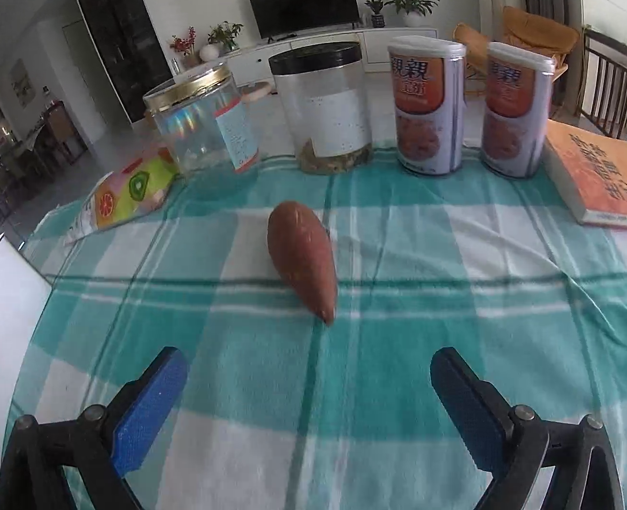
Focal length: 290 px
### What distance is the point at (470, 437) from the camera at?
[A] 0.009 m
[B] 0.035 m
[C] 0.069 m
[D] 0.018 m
[C] 0.069 m

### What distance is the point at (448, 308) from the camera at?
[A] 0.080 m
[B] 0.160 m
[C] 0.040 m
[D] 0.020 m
[B] 0.160 m

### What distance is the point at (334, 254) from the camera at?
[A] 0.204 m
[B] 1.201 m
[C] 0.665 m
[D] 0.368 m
[A] 0.204 m

